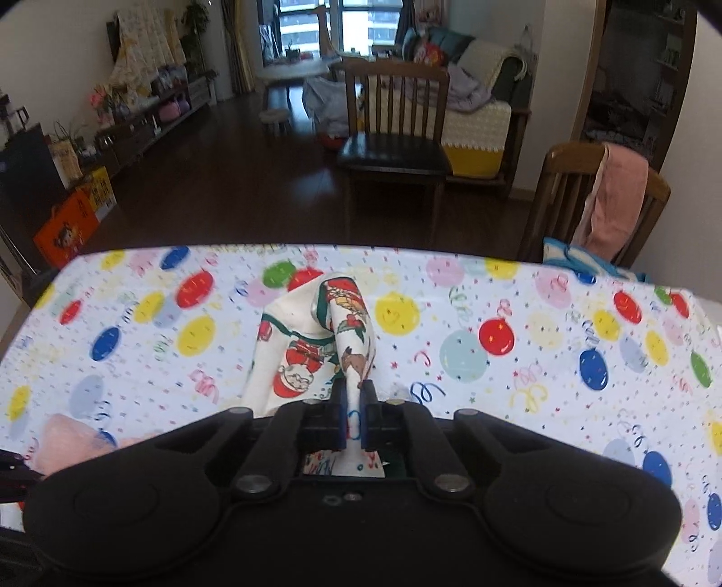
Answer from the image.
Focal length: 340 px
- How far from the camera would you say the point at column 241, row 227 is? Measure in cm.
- 157cm
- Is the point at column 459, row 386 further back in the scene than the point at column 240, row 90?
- no
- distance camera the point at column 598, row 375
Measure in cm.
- 24cm
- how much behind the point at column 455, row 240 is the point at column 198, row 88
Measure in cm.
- 140cm
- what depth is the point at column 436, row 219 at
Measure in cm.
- 124cm
